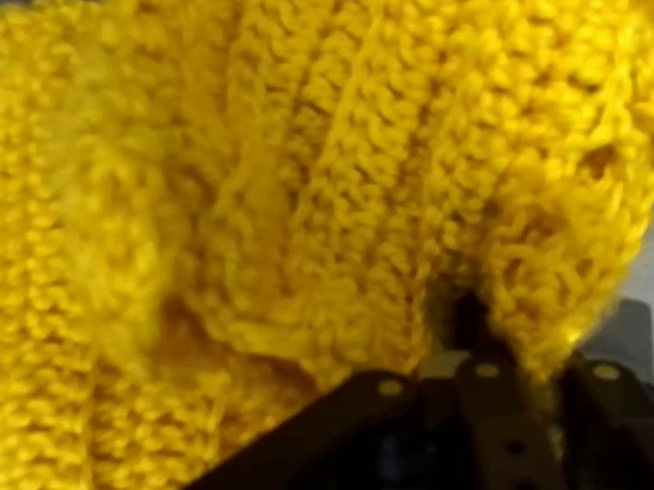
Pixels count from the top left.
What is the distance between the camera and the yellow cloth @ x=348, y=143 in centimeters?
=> 14.7 cm.
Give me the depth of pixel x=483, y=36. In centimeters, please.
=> 13.6 cm.
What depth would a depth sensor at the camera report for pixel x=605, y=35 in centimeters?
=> 13.1 cm.
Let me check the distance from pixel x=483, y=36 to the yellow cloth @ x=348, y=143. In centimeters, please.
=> 3.5 cm.
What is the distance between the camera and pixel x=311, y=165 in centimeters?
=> 15.2 cm.
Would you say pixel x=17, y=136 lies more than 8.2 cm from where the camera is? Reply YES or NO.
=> YES.
